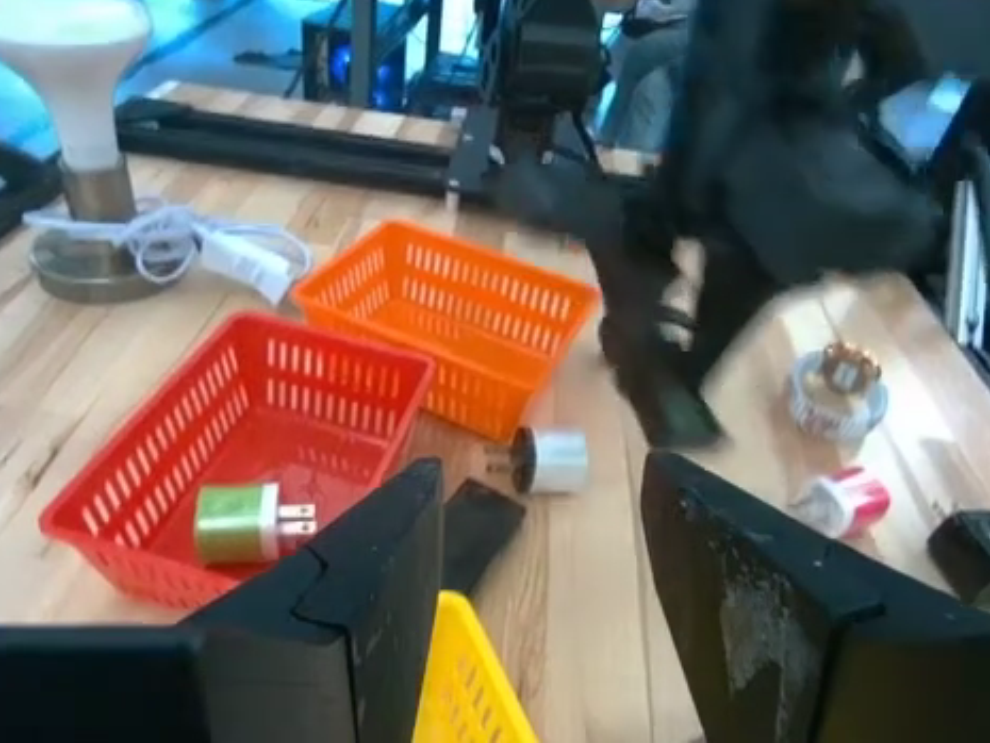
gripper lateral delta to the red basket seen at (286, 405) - 12.4 cm left
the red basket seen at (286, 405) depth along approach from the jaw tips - 25.9 cm
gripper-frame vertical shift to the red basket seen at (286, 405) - 9.7 cm down
